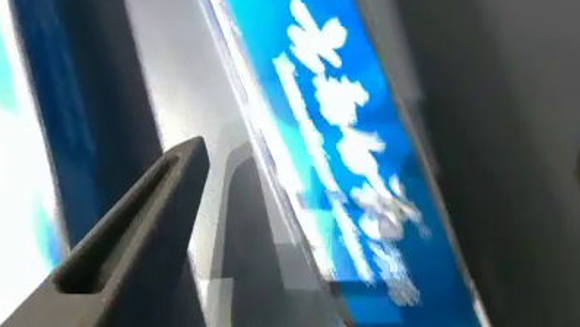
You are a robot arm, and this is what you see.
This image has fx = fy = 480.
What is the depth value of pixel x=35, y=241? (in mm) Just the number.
120
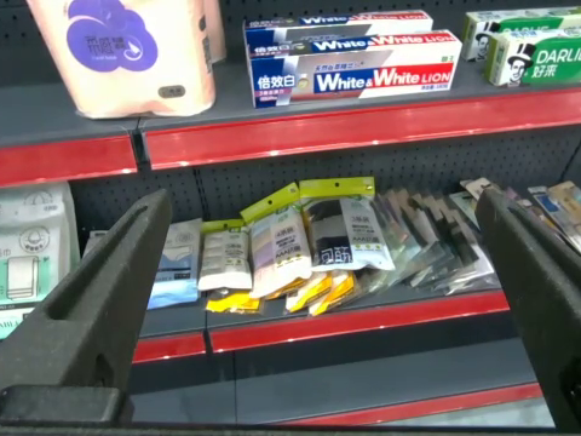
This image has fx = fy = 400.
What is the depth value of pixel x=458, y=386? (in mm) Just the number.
930
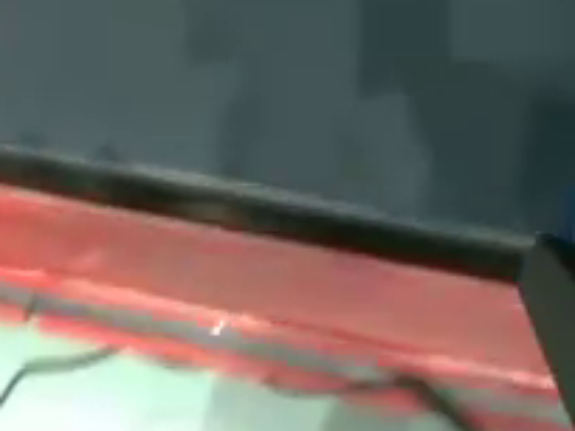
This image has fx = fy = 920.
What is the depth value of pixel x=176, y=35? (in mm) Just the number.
235
